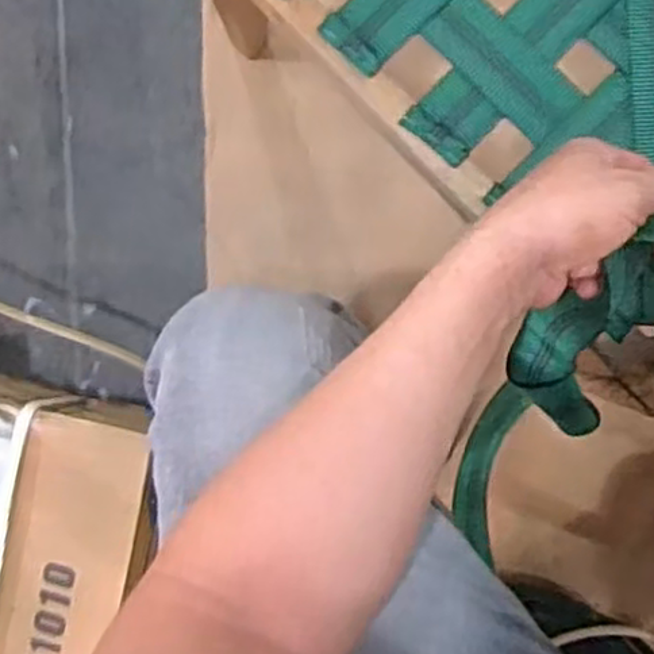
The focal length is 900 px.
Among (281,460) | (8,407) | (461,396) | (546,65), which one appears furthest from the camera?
(8,407)

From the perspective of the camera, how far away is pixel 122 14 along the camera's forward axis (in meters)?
1.040

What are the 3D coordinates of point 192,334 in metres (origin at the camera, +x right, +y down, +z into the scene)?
(-0.074, 0.004, 0.509)

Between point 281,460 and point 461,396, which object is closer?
point 281,460

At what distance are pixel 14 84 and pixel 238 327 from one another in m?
0.695

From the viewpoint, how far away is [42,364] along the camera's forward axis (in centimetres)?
105.6

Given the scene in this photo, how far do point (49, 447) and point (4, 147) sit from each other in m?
0.373

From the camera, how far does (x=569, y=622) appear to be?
35.49 inches

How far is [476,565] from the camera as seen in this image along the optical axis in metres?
0.499

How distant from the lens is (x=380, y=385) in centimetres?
42.7

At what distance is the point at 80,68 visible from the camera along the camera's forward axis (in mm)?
1052

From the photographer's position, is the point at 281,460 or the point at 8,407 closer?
the point at 281,460

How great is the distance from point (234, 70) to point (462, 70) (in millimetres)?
498

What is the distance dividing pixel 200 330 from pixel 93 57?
0.658m

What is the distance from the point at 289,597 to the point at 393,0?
0.367 m

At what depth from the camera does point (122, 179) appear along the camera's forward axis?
104.9 centimetres

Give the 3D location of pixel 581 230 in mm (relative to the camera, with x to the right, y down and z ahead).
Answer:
(131, -50, 448)

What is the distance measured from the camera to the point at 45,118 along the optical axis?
41.40 inches

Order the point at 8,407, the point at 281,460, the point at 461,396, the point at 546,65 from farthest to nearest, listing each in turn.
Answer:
1. the point at 8,407
2. the point at 546,65
3. the point at 461,396
4. the point at 281,460

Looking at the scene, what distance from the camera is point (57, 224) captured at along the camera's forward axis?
3.462ft

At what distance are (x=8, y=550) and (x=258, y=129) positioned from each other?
1.654 feet

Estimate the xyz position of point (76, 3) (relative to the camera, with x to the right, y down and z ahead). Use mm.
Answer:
(-285, -372, 1046)
